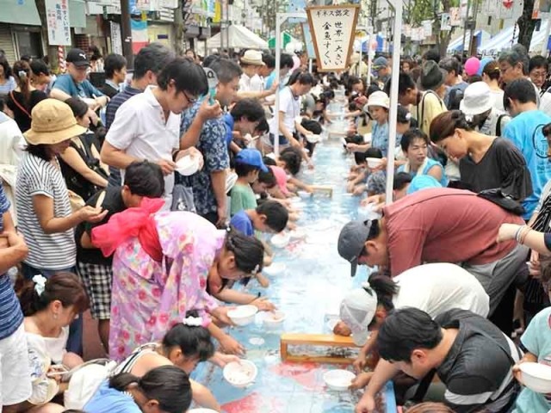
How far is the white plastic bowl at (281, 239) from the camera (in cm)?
439.1
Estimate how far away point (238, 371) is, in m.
2.533
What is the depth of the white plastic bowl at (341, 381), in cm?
257.2
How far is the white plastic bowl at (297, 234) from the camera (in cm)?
464.1
